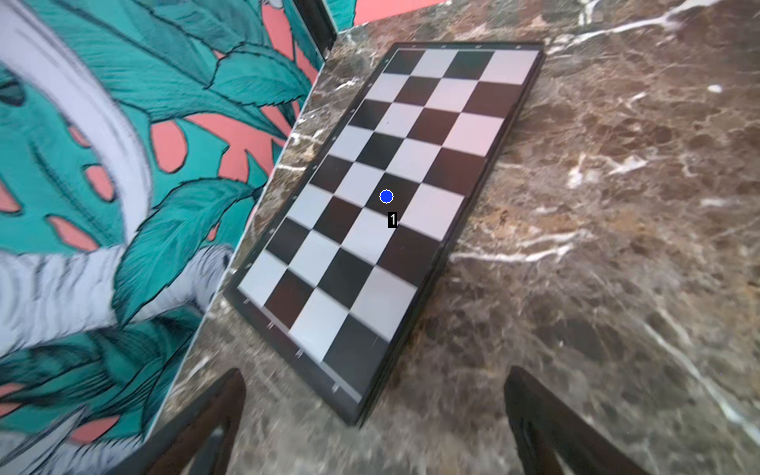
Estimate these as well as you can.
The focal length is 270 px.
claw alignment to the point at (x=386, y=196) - right by 1 centimeter / up by 2 centimeters
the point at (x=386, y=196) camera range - 20 centimeters
